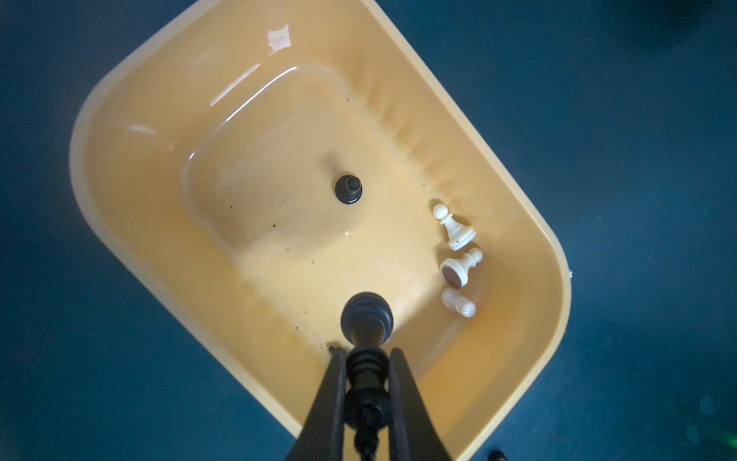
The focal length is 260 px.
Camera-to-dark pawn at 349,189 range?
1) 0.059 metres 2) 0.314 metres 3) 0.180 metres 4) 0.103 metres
3)
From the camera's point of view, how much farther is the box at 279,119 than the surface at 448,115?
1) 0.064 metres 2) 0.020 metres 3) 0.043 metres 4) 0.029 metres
3)
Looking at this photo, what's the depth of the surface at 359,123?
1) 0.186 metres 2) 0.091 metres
1)
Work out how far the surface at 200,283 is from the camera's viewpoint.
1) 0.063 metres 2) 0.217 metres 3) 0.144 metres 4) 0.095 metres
3)
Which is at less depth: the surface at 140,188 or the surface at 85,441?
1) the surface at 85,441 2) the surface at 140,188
2)
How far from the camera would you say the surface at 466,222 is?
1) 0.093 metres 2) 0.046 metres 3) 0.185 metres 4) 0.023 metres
3)
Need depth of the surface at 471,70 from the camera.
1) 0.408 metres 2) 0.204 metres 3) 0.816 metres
2)
